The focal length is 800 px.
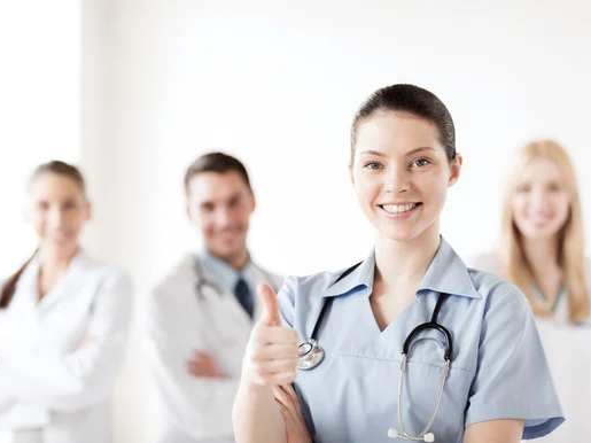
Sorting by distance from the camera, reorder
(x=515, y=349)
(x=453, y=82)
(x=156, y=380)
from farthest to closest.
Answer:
(x=453, y=82), (x=156, y=380), (x=515, y=349)

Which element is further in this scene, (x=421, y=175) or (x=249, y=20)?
(x=249, y=20)

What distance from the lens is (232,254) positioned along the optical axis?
9.03 feet

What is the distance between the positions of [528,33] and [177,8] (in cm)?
190

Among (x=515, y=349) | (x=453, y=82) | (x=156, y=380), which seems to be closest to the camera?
(x=515, y=349)

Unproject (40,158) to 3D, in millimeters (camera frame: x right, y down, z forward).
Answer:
(-1331, -327, 4173)

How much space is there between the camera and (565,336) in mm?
2487

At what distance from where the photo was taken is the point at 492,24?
151 inches

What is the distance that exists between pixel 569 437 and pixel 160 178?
2698 millimetres

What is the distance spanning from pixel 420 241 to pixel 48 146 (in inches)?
127

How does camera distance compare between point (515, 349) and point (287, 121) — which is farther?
point (287, 121)

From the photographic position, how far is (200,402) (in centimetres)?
256

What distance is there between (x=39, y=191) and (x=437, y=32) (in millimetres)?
2088

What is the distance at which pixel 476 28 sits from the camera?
12.7 feet

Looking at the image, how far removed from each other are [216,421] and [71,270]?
81 centimetres

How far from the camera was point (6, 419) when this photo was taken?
2725mm

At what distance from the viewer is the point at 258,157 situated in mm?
4189

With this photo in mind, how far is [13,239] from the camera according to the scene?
13.3ft

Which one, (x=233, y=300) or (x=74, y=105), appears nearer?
(x=233, y=300)

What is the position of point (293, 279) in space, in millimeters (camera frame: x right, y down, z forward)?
(-4, 105, 1447)

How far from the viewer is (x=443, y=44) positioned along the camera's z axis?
12.8 ft

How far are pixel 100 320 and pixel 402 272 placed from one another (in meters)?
1.66

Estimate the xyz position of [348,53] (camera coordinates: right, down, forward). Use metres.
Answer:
(0.27, -0.86, 4.08)
